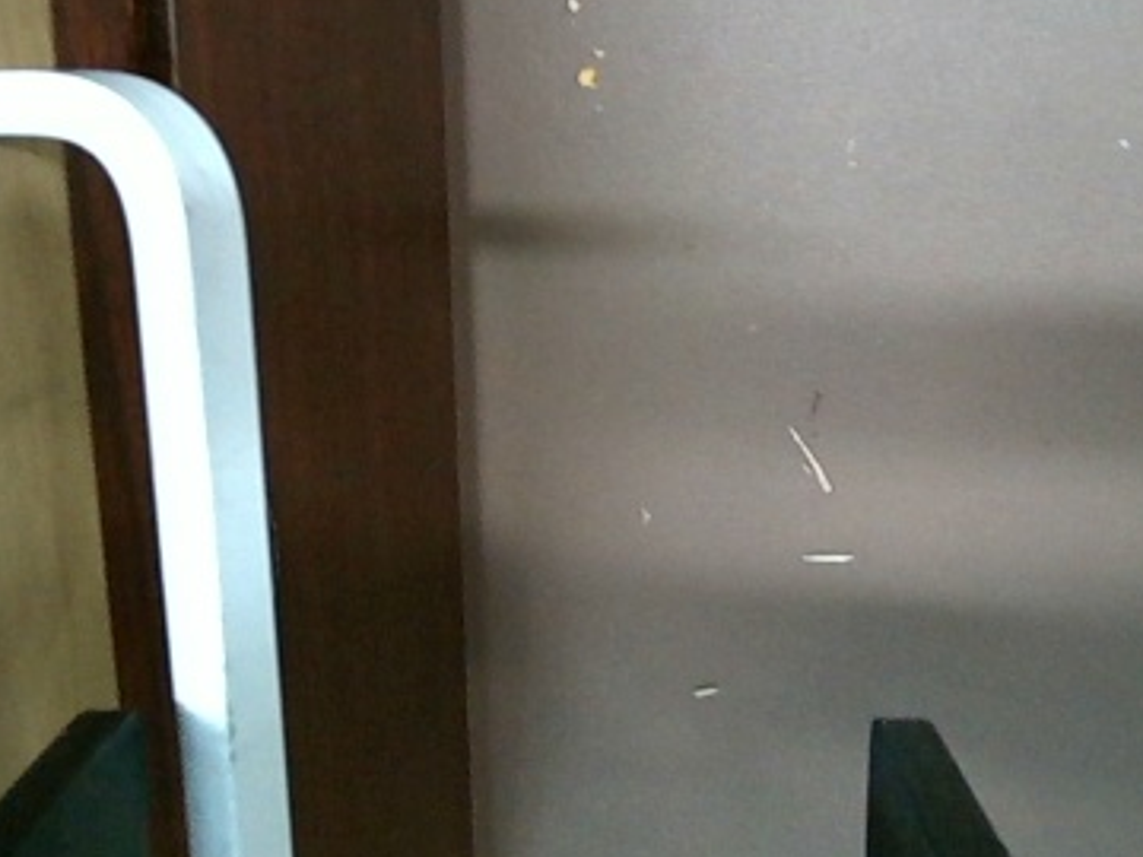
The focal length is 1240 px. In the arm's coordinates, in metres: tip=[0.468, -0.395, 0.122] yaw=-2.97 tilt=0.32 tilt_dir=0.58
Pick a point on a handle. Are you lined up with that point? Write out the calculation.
Handle: pixel (217, 522)
Going straight down, the gripper lands at: (707, 428)
Gap right in the picture ≈ -0.026 m
Gap up in the picture ≈ 0.039 m (as if seen from straight overhead; perspective puts the point's pixel below the landing spot)
Picture right, in the arm's axes = (cos(yaw), sin(yaw)) = (cos(-2.97), sin(-2.97)) = (-0.985, -0.171)
Picture up, in the arm's axes = (-sin(yaw), cos(yaw)) = (0.171, -0.985)
Move = gap right · picture right + gap up · picture up = -0.026 · (-0.985, -0.171) + 0.039 · (0.171, -0.985) = (0.032, -0.034) m
New position = tip + move = (0.468, -0.395) + (0.032, -0.034) = (0.500, -0.429) m
Length of the move = √(0.032² + (-0.034)²) = 0.047 m
Lined up (within 0.02 m)? 0.047 ≥ 0.02, so no
